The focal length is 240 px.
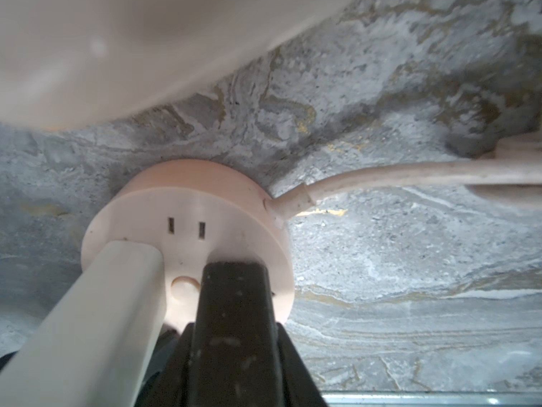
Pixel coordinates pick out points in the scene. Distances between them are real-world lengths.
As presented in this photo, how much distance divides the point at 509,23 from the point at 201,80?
4.75 inches

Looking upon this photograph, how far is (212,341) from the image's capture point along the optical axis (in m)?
0.067

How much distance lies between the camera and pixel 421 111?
0.116m

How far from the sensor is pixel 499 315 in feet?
0.563

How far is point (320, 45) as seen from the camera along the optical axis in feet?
0.331

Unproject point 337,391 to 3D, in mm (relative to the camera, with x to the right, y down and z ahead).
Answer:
(51, 139, 202)

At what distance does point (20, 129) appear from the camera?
101 mm

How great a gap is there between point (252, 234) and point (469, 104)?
10.7 cm

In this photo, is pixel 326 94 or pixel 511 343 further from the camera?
pixel 511 343

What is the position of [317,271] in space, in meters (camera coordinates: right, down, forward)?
(0.026, 0.037, 0.149)

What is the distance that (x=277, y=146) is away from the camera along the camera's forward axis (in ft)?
0.382

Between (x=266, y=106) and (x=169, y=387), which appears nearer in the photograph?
(x=169, y=387)

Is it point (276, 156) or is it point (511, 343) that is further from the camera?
point (511, 343)

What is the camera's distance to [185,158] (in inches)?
4.52

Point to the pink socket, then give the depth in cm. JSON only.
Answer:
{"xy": [185, 198], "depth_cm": 9.1}

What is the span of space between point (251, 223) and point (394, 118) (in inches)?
3.07

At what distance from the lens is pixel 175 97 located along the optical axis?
0.103 m

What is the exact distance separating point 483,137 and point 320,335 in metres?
0.138
